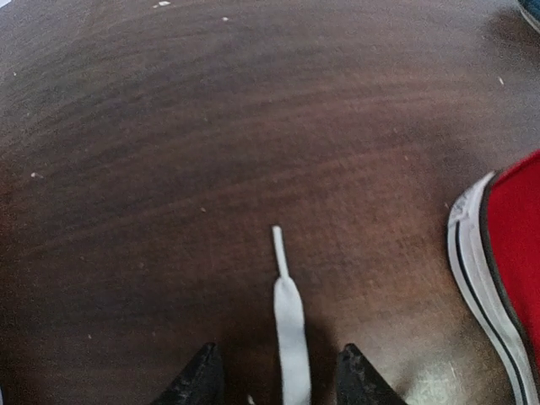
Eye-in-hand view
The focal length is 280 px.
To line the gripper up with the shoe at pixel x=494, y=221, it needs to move 79 mm to the right.
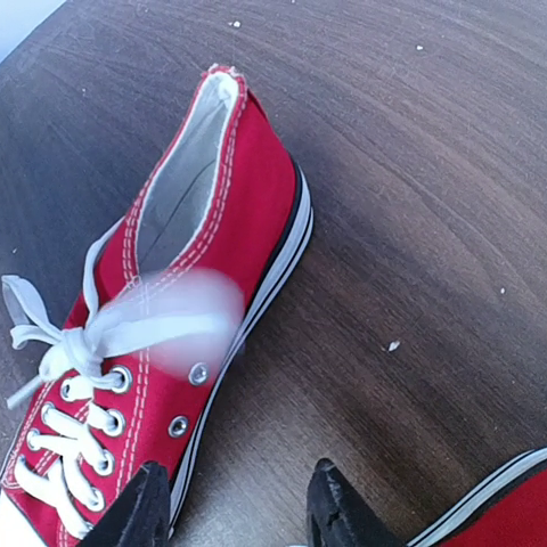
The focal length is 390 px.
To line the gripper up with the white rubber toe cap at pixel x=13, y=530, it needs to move 99 mm to the left.
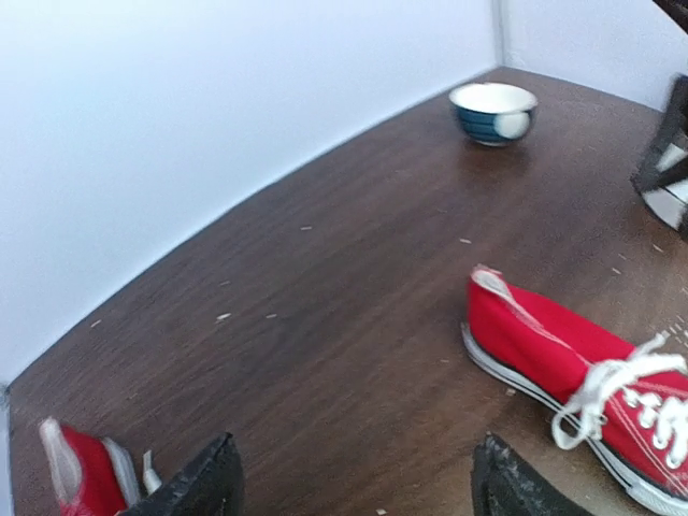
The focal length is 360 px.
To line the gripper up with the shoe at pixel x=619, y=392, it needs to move 149 mm to the right.
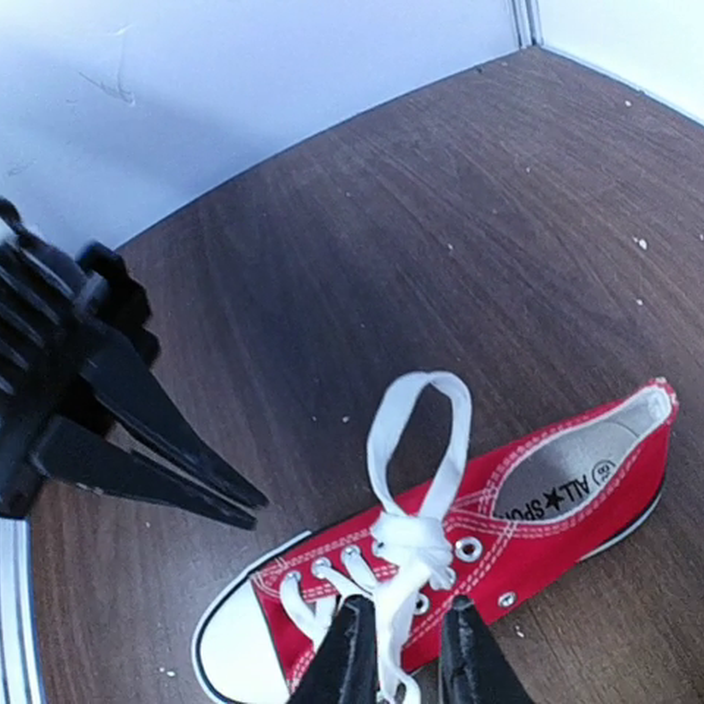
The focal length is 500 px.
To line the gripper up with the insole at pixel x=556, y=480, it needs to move 74 mm to the right.
